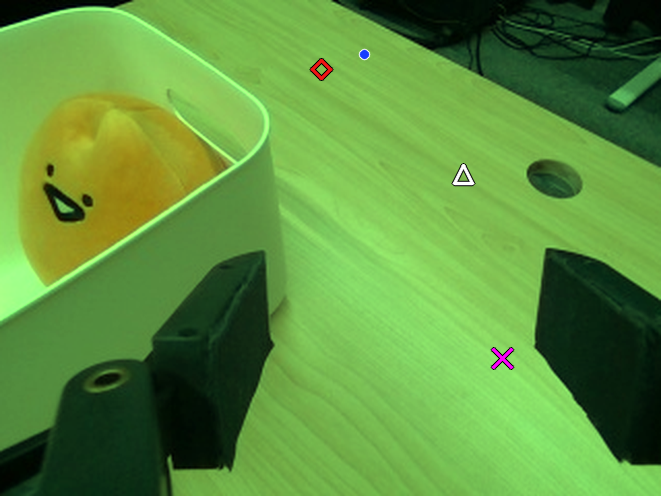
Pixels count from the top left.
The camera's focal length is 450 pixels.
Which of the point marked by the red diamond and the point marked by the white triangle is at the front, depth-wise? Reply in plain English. Checking the point marked by the red diamond against the point marked by the white triangle, the one with less depth is the point marked by the white triangle.
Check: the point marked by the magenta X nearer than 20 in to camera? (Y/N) Y
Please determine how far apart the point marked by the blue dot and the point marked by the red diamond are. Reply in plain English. From the point marked by the blue dot to the point marked by the red diamond it is 2.2 in.
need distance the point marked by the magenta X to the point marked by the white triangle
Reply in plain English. The Euclidean distance from the point marked by the magenta X to the point marked by the white triangle measures 6.8 in.
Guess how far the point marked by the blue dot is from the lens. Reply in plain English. The point marked by the blue dot lies at roughly 20.1 in from the camera.
